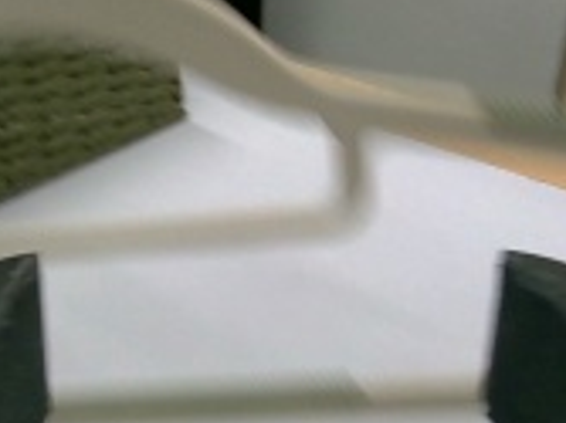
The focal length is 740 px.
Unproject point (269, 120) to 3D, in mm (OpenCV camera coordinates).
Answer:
(-11, -62, 511)

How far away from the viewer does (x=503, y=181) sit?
1.440ft

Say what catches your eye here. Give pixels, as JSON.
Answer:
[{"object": "hanger", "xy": [167, 38]}]

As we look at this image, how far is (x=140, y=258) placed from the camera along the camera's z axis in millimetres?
376

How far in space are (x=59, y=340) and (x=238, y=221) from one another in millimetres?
121

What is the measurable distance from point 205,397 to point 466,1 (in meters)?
1.367

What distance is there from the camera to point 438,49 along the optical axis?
159.0cm

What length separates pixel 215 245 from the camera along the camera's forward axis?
378mm

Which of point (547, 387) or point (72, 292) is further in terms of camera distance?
point (72, 292)

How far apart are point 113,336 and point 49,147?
15.9 cm

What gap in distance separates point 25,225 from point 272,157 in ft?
0.516

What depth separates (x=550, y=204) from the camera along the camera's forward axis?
16.42 inches

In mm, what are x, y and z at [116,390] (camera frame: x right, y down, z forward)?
(-69, 74, 296)

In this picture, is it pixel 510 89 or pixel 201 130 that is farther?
pixel 510 89

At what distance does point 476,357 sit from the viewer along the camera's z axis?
314mm

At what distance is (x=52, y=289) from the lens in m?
0.356

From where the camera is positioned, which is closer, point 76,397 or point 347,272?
point 76,397

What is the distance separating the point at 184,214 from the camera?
0.412 meters
